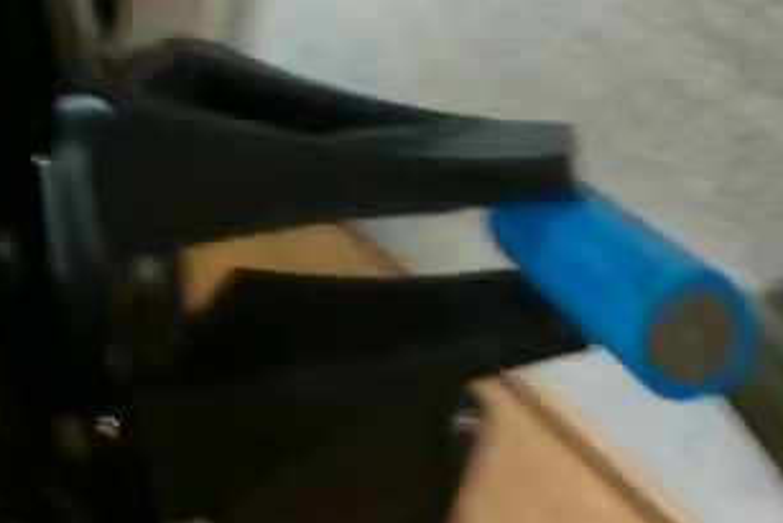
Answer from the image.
the blue cylinder range from camera (cm)	20.1
grip width for the blue cylinder (cm)	1.7
